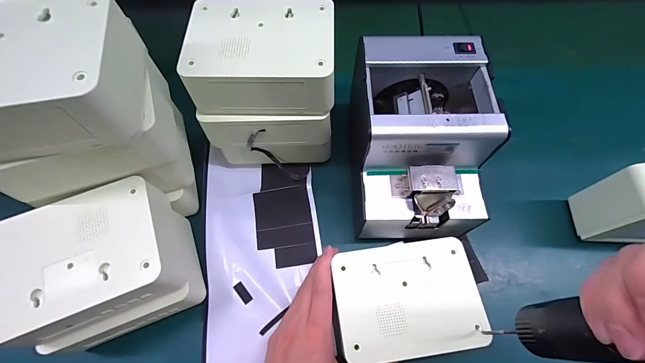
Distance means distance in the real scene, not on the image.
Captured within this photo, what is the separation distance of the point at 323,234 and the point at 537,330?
0.749ft

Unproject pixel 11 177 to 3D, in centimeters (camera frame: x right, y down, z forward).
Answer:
(-25.0, -0.3, 24.9)

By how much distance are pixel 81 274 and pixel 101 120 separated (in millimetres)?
134

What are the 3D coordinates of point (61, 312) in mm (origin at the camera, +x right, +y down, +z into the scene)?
(-204, 102, 245)

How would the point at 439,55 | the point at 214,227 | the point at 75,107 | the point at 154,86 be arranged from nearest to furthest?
1. the point at 75,107
2. the point at 154,86
3. the point at 439,55
4. the point at 214,227

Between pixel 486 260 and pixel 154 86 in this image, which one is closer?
pixel 154 86

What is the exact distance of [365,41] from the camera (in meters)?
0.315

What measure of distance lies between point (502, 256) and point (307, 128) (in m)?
0.278

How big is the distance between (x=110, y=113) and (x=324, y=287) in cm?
23.2

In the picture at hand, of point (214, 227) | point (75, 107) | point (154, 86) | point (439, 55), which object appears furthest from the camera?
point (214, 227)

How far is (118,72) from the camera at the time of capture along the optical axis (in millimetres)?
217

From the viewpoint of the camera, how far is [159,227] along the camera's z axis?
0.281 meters

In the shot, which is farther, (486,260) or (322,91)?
(486,260)

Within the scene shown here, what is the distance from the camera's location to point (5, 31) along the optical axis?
20.9 centimetres

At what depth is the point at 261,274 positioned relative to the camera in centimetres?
35.9

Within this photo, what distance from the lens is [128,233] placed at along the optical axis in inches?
10.53

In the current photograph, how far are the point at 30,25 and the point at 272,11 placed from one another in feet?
0.606

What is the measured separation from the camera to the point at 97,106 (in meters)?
0.199

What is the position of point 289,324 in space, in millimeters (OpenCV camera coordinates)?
(-32, 137, 303)

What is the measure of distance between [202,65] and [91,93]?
0.101 m

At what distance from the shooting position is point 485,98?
0.994ft

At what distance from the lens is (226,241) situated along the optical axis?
367 millimetres
